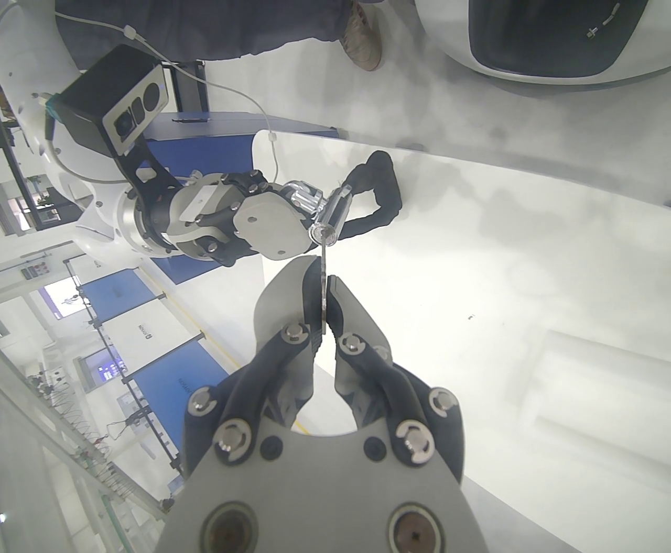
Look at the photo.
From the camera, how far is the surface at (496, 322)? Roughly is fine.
35 cm.

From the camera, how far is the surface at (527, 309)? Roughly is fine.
32 cm.

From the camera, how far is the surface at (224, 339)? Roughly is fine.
344 cm.

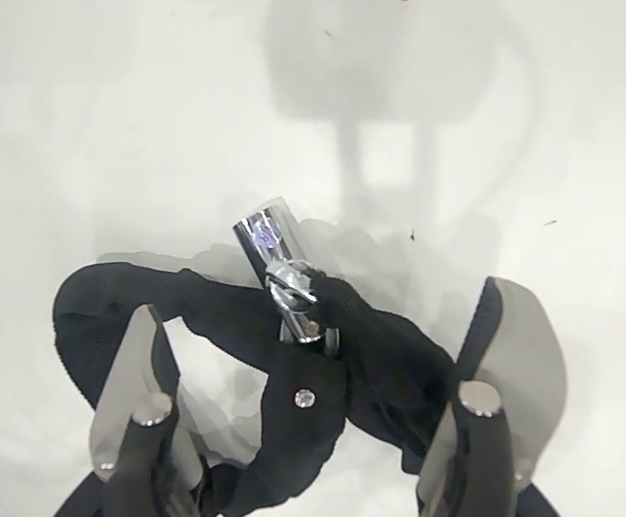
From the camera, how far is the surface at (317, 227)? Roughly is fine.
15 cm.

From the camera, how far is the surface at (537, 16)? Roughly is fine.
12 cm.

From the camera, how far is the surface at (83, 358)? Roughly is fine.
14 cm.

